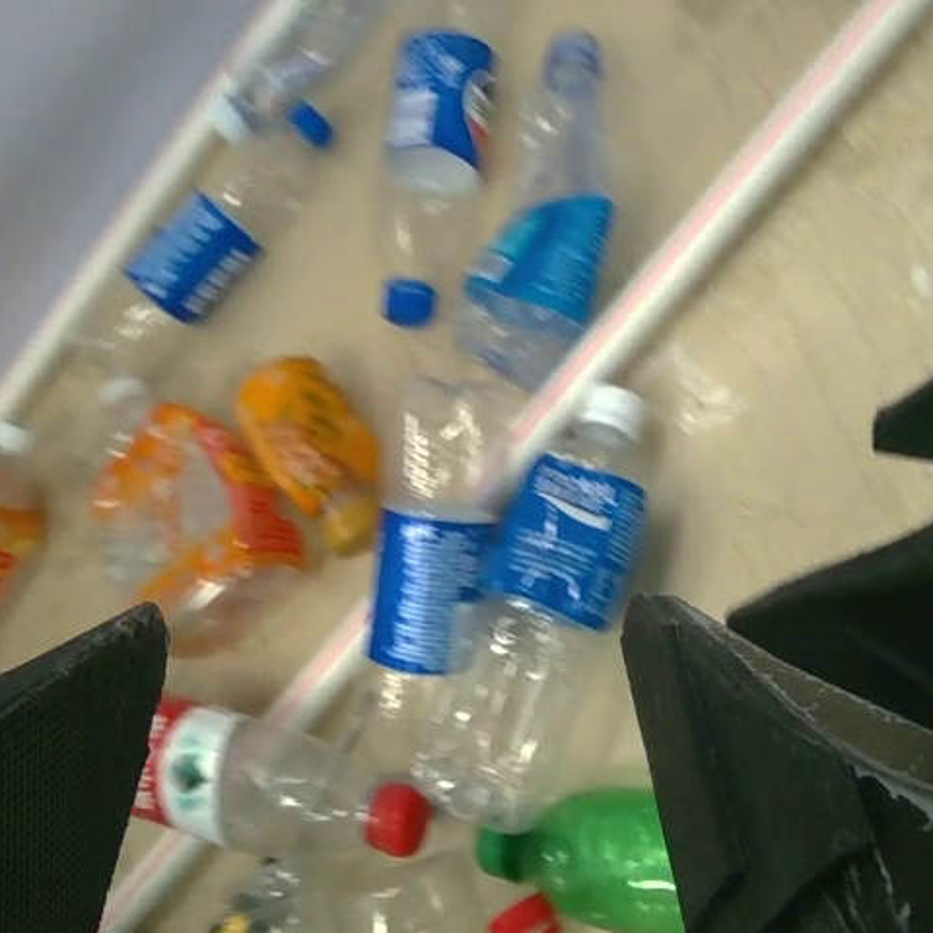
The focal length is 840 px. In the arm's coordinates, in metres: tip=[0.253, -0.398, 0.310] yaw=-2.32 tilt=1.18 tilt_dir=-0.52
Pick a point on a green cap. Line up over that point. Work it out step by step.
Green cap: at (494, 844)
Going straight down, the gripper lands at: (726, 677)
Gap right in the image ~ -0.110 m
Gap up in the image ~ -0.078 m
Image right, in the arm's axes = (cos(yaw), sin(yaw)) = (cos(-2.32), sin(-2.32)) = (-0.681, -0.732)
Image up, in the arm's axes = (-sin(yaw), cos(yaw)) = (0.732, -0.681)
Move = gap right * image right + gap up * image up = -0.110 * (-0.681, -0.732) + (-0.078) * (0.732, -0.681) = (0.018, 0.134) m
New position = tip + move = (0.253, -0.398) + (0.018, 0.134) = (0.271, -0.264) m
Distance to move = sqrt(0.018**2 + 0.134**2) = 0.135 m
Already lined up (within 0.02 m)? 0.135 >= 0.02, so no
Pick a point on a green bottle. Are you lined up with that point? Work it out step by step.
Green bottle: at (593, 860)
Going straight down, the gripper lands at: (726, 677)
Gap right in the image ~ -0.053 m
Gap up in the image ~ -0.078 m
Image right, in the arm's axes = (cos(yaw), sin(yaw)) = (cos(-2.32), sin(-2.32)) = (-0.681, -0.732)
Image up, in the arm's axes = (-sin(yaw), cos(yaw)) = (0.732, -0.681)
Move = gap right * image right + gap up * image up = -0.053 * (-0.681, -0.732) + (-0.078) * (0.732, -0.681) = (-0.021, 0.092) m
New position = tip + move = (0.253, -0.398) + (-0.021, 0.092) = (0.232, -0.306) m
Distance to move = sqrt((-0.021)**2 + 0.092**2) = 0.094 m
Lined up (within 0.02 m)? 0.094 >= 0.02, so no
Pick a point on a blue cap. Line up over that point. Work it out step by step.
Blue cap: at (409, 296)
Going straight down, the gripper lands at: (726, 677)
Gap right in the image ~ -0.147 m
Gap up in the image ~ 0.209 m
Image right, in the arm's axes = (cos(yaw), sin(yaw)) = (cos(-2.32), sin(-2.32)) = (-0.681, -0.732)
Image up, in the arm's axes = (-sin(yaw), cos(yaw)) = (0.732, -0.681)
Move = gap right * image right + gap up * image up = -0.147 * (-0.681, -0.732) + 0.209 * (0.732, -0.681) = (0.253, -0.035) m
New position = tip + move = (0.253, -0.398) + (0.253, -0.035) = (0.506, -0.433) m
Distance to move = sqrt(0.253**2 + (-0.035)**2) = 0.255 m
Already lined up (within 0.02 m)? 0.255 >= 0.02, so no
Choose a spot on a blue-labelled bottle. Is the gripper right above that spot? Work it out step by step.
Blue-labelled bottle: at (494, 766)
Going straight down, the gripper lands at: (726, 677)
Gap right in the image ~ -0.096 m
Gap up in the image ~ -0.040 m
Image right, in the arm's axes = (cos(yaw), sin(yaw)) = (cos(-2.32), sin(-2.32)) = (-0.681, -0.732)
Image up, in the arm's axes = (-sin(yaw), cos(yaw)) = (0.732, -0.681)
Move = gap right * image right + gap up * image up = -0.096 * (-0.681, -0.732) + (-0.040) * (0.732, -0.681) = (0.036, 0.098) m
New position = tip + move = (0.253, -0.398) + (0.036, 0.098) = (0.289, -0.300) m
Distance to move = sqrt(0.036**2 + 0.098**2) = 0.104 m
Lined up (within 0.02 m)? 0.104 >= 0.02, so no
